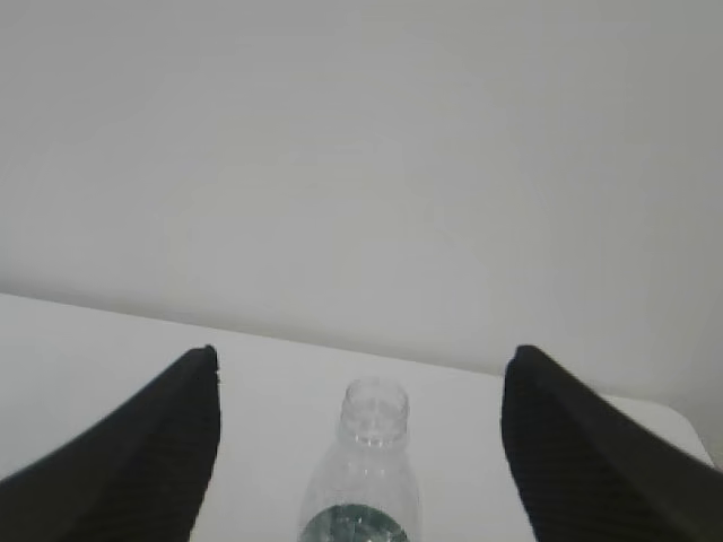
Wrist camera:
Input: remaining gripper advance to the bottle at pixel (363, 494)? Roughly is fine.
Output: Around 93 millimetres
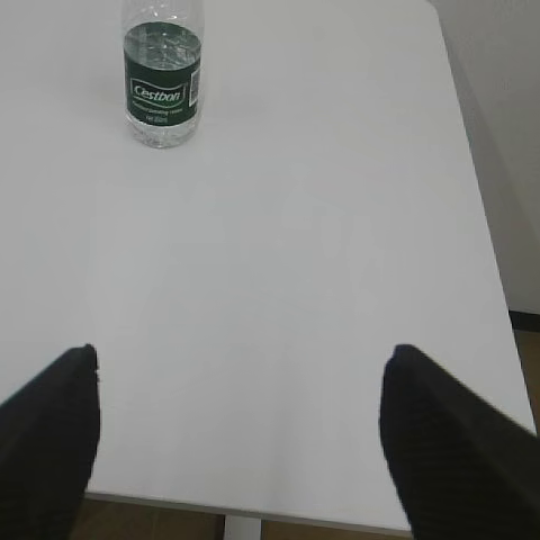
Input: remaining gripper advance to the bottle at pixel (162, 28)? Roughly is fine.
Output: Around 323 millimetres
